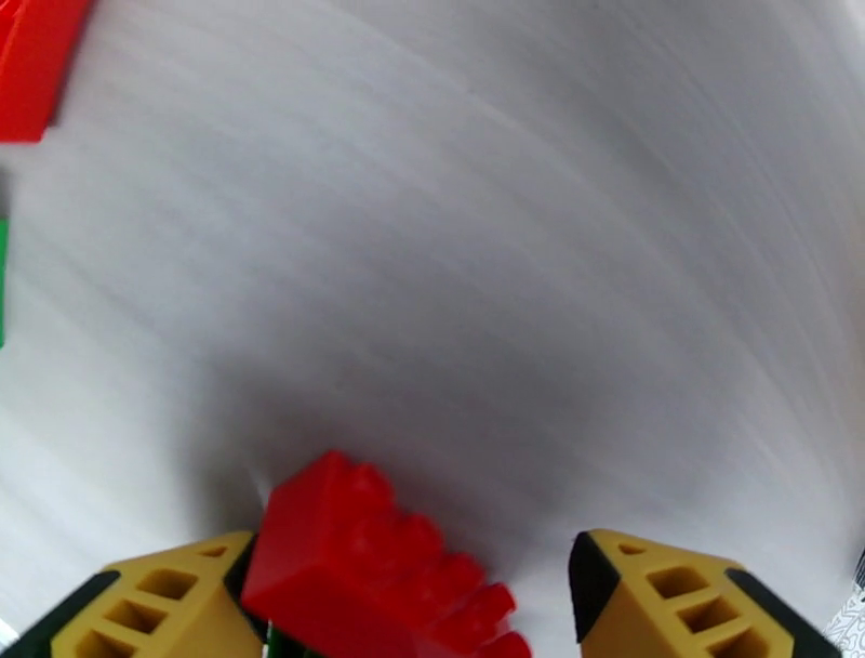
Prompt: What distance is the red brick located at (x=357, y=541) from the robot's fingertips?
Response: About 37 millimeters

